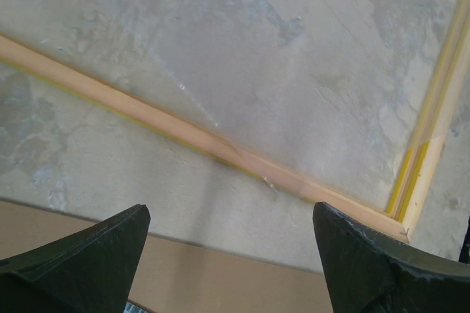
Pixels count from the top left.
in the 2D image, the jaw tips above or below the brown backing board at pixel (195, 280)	above
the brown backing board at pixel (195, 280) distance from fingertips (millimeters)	117
